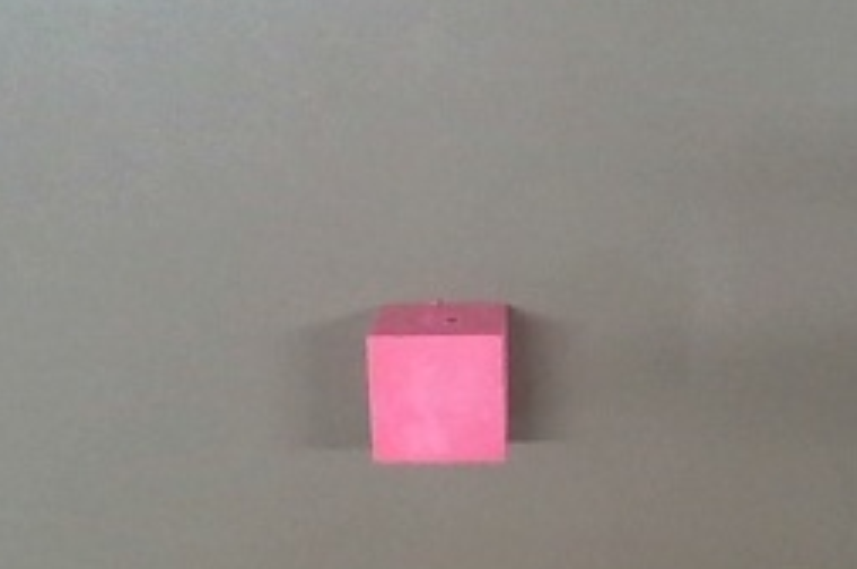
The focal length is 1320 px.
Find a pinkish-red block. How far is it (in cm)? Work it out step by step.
Location: (438, 357)
Edge pixels: (436, 303), (436, 462)
Apparent size = 462 - 303 = 159 px
True size ≈ 7.4 cm
Distance = focal length · true size / apparent size = 1320 · 7.4 / 159 = 61.4 cm
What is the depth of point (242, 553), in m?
0.66
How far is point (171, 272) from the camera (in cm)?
63.2
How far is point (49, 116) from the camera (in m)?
0.62
